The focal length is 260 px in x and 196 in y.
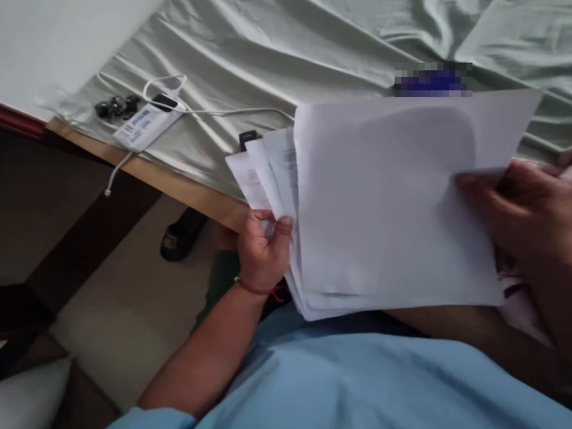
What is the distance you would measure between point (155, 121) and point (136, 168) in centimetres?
11.9

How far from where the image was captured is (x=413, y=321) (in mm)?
341

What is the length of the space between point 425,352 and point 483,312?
0.352 ft

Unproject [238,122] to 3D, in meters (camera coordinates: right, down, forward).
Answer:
(-0.083, -0.210, 0.430)

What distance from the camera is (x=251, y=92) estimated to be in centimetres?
43.8

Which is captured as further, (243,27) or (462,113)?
(243,27)

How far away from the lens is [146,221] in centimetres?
107.6

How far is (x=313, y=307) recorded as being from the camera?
354 mm

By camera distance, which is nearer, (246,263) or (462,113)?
(462,113)

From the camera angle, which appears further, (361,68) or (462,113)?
(361,68)

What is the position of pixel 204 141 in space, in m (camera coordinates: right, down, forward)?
(-0.143, -0.167, 0.435)

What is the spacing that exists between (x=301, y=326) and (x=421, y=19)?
2.102 ft

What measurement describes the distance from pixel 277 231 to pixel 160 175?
0.907 feet

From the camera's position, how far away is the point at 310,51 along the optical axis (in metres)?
0.43

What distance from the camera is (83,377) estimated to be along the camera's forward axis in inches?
41.27

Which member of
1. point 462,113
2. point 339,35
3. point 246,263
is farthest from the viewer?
point 339,35

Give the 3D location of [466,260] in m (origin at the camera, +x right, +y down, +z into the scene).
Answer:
(0.199, 0.066, 0.315)

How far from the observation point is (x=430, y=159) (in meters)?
0.28

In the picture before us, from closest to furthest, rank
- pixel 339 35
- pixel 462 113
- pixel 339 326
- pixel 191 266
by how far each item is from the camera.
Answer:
pixel 462 113 < pixel 339 326 < pixel 339 35 < pixel 191 266

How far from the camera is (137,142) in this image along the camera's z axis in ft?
1.46

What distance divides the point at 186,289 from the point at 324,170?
876 millimetres

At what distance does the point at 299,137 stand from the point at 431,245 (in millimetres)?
219

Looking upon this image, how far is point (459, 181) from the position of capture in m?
0.29
